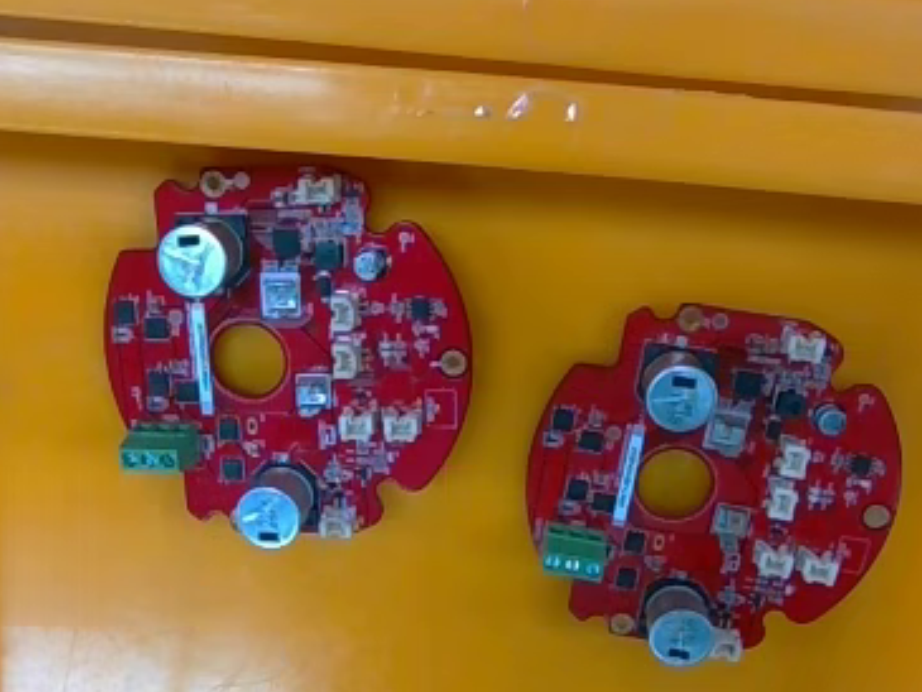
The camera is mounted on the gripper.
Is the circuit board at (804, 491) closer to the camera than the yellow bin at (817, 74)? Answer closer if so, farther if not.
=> farther
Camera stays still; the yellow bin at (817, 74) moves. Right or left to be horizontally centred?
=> left
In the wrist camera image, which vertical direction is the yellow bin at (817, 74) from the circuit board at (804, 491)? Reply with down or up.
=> up
